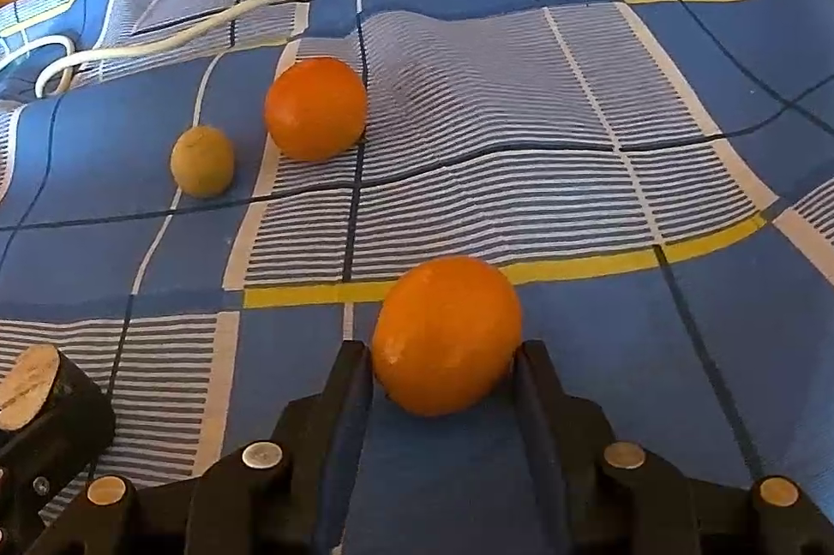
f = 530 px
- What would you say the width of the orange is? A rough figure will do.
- approx. 3 cm
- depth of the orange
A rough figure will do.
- approx. 11 cm
